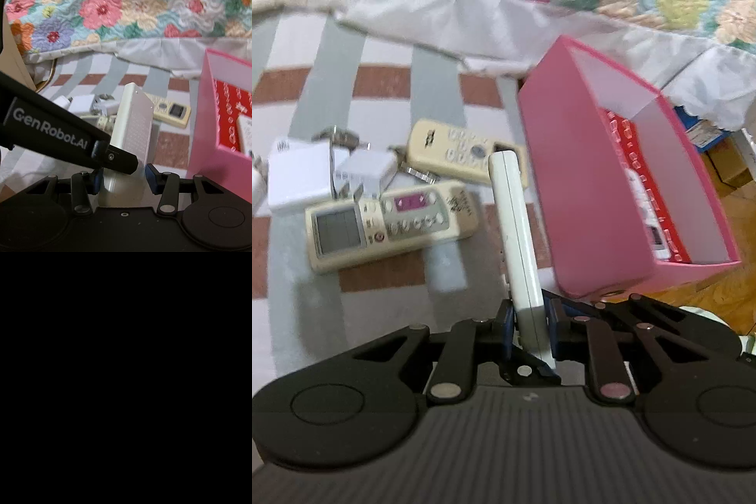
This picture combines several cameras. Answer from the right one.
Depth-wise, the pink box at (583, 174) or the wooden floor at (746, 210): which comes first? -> The pink box
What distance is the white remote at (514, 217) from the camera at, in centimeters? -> About 14.5 cm
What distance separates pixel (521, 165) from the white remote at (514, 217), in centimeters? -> About 16.3 cm
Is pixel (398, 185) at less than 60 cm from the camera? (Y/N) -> Y
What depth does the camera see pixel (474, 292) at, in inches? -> About 9.4 in
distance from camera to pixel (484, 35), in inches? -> About 11.9 in
